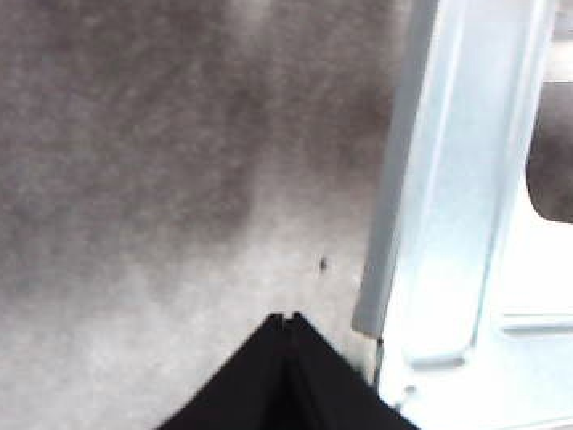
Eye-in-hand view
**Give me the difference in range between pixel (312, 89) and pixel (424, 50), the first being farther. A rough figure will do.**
Around 2 inches, I think.

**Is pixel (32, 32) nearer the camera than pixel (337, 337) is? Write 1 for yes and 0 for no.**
1

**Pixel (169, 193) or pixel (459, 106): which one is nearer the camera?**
Pixel (459, 106) is in front.

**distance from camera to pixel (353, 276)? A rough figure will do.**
Close to 7 inches.

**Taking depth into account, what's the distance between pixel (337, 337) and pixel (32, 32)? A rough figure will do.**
Just about 4 inches.

